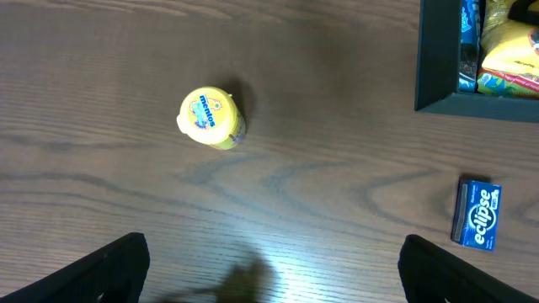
Query: Calculate the gripper-frame translation, excluding approach, that aligns the gripper with the Oreo packet @ column 470, row 26. A rough figure will do.
Result: 23 cm right and 6 cm up to line up with the Oreo packet @ column 470, row 26.
Query: Should the end effector go left or right so it's aligned with the small yellow mint tub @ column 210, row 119?
Result: Hmm, left.
Query: how far ahead along the gripper direction is the small yellow mint tub
A rough figure will do.
Result: Around 18 cm forward.
Query: Report the distance the Oreo packet @ column 470, row 26 lies ahead of the fingertips along the gripper's heading. A rough figure will do.
Result: Approx. 27 cm.
